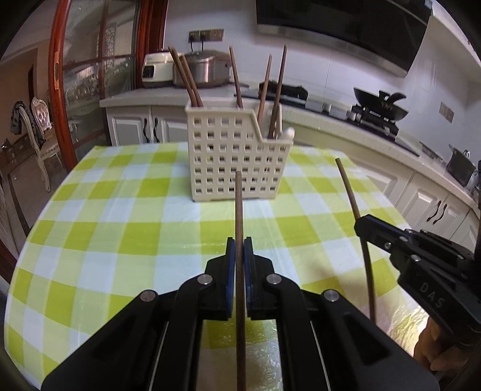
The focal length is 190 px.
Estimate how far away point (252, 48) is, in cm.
85.7
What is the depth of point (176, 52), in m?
0.196
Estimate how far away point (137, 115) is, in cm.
71.9
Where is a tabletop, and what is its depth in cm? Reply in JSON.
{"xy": [90, 241], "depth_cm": 20.0}
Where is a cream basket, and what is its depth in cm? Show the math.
Location: (237, 156)
Edge pixels: (188, 153), (290, 149)
Span in pixels = sqrt((290 - 188)^2 + (153 - 149)^2) = 102 px
True span ≈ 14.1 cm
Distance from the camera = focal length * true span / span in pixels = 190 * 14.1 / 102 = 26.3 cm
